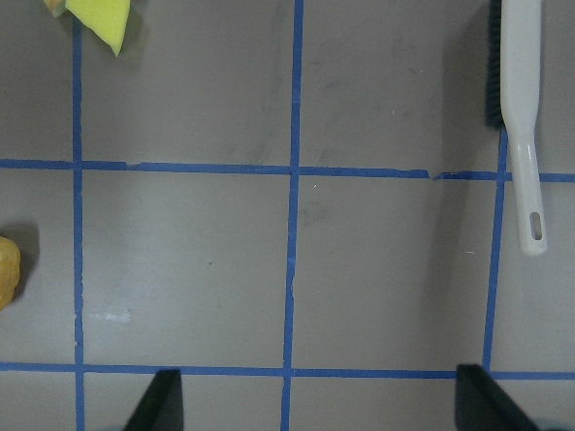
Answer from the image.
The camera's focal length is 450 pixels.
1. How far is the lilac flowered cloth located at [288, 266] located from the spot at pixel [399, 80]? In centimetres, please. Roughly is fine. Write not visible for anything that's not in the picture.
not visible
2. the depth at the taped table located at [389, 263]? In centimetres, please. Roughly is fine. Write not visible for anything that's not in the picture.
53
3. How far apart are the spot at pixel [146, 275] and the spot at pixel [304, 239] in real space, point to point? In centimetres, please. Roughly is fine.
19
